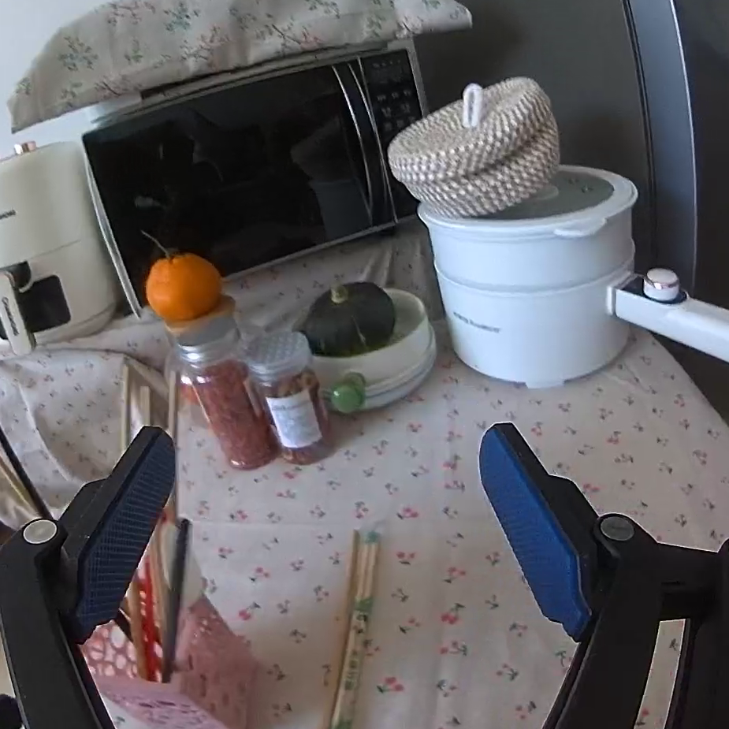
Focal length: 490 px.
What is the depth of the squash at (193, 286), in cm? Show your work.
Physical size ≈ 8.4 cm
Edges: (144, 286), (221, 286)
Size in the image = 221 − 144 = 77 px
Depth = focal length × physical size ÷ size in the image = 490 × 8.4 ÷ 77 = 53.5 cm
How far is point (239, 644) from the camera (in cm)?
25.1
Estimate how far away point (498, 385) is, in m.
0.485
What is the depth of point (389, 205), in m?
0.659
